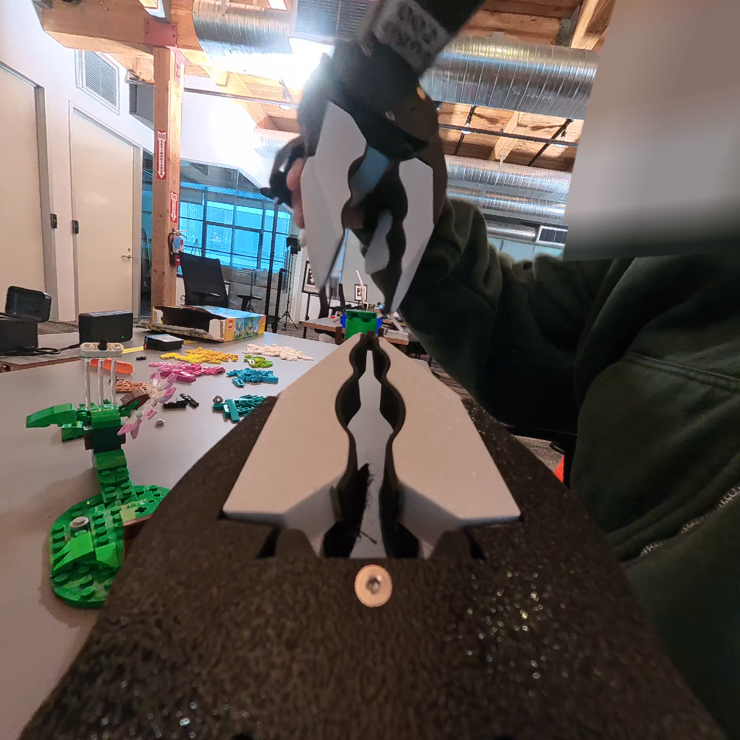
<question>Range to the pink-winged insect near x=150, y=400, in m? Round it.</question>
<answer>0.25 metres</answer>
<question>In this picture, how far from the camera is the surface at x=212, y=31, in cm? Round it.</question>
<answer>238 centimetres</answer>
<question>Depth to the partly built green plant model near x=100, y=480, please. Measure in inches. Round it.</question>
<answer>8 inches</answer>
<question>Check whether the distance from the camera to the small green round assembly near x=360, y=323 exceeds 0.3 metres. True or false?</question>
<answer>false</answer>
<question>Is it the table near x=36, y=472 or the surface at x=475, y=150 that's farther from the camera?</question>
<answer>the surface at x=475, y=150</answer>
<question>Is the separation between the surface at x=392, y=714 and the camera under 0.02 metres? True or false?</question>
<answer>false</answer>
